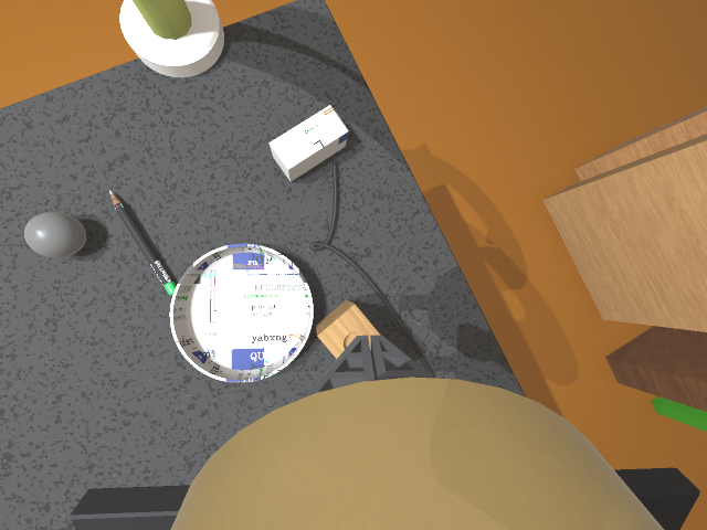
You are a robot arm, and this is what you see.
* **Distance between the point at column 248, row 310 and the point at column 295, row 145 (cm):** 16
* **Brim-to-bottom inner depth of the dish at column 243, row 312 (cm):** 2
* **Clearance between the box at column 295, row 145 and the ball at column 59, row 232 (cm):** 18
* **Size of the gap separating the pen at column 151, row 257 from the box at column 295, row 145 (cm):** 14
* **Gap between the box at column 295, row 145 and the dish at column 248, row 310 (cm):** 7
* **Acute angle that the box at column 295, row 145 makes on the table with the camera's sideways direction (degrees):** 36
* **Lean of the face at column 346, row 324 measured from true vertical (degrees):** 90
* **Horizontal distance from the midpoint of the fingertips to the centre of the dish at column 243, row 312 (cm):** 8
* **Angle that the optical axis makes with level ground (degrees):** 82
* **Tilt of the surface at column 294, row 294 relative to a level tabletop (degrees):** 0
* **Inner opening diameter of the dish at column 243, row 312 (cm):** 12
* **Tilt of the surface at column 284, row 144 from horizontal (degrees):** 0
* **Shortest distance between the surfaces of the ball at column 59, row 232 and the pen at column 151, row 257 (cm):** 3
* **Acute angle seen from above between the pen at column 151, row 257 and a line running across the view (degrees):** 58
